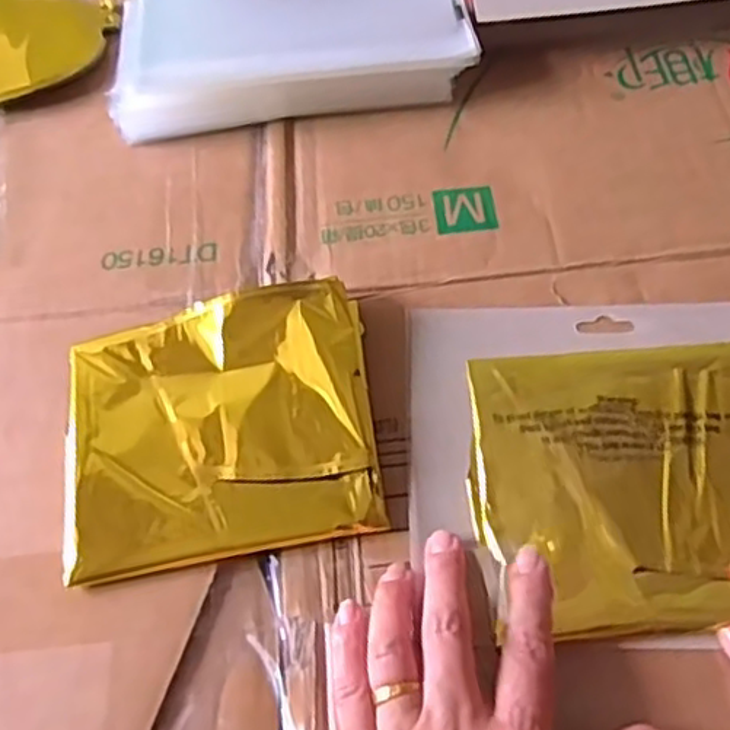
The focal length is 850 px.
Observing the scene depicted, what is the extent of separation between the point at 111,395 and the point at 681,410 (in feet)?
0.890

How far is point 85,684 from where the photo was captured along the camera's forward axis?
36.8 cm

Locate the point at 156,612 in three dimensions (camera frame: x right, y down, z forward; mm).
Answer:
(-89, 105, 378)

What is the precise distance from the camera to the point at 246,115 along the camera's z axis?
20.43 inches

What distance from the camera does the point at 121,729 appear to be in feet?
1.175

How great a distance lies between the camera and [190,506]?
39.4 centimetres

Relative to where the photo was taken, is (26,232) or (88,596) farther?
(26,232)

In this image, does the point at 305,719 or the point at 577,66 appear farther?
the point at 577,66

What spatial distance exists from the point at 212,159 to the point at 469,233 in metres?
0.172

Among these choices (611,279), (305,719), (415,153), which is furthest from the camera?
(415,153)

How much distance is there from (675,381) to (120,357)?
0.270m

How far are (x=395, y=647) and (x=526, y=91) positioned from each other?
0.350 meters

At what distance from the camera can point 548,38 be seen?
542 mm

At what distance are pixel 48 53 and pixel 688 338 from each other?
1.519ft

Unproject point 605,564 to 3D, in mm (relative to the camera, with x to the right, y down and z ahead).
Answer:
(102, 84, 362)

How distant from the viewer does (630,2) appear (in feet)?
1.751

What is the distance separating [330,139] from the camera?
51.9 cm

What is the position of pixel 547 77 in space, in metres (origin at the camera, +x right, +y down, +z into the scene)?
(0.115, -0.182, 0.526)

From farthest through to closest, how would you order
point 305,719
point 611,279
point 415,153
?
point 415,153, point 611,279, point 305,719

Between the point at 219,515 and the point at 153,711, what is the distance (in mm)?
82

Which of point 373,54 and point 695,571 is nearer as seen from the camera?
point 695,571

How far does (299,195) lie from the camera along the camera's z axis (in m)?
0.499

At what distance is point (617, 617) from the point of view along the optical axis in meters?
0.354
